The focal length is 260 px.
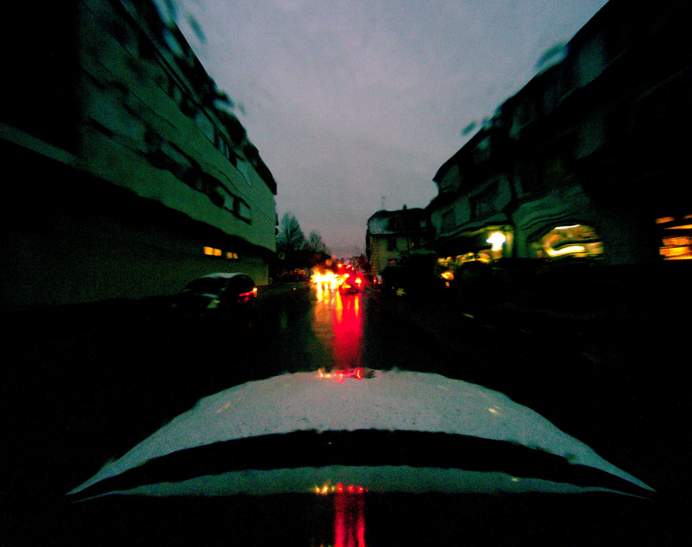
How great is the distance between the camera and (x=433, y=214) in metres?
22.9

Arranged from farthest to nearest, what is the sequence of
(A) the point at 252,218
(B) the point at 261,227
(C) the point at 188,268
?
1. (B) the point at 261,227
2. (A) the point at 252,218
3. (C) the point at 188,268

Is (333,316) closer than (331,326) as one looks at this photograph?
No

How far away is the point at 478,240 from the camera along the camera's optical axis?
637 inches

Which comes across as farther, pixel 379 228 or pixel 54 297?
pixel 379 228

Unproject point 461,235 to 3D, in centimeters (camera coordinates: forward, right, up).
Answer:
(1684, 719, 233)

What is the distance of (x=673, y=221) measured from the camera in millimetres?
7363

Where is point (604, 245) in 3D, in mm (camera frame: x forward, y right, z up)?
(8679, 8510, 876)

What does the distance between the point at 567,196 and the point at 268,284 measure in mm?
23215

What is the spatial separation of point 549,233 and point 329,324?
1025 cm

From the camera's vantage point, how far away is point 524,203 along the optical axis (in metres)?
12.2

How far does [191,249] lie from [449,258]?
18.1m

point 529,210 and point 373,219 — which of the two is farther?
point 373,219

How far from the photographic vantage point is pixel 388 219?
1427 inches

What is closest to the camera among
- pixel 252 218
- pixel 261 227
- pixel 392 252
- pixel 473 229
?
pixel 473 229

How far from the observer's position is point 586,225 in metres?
9.30

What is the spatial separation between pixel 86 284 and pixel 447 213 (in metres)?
20.5

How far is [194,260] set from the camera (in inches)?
490

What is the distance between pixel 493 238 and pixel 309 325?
1117cm

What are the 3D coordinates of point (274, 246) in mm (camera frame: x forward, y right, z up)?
(29401, -8670, 2902)

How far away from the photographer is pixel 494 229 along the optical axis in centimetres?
1446

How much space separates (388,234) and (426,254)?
17.9ft

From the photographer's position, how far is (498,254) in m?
15.2
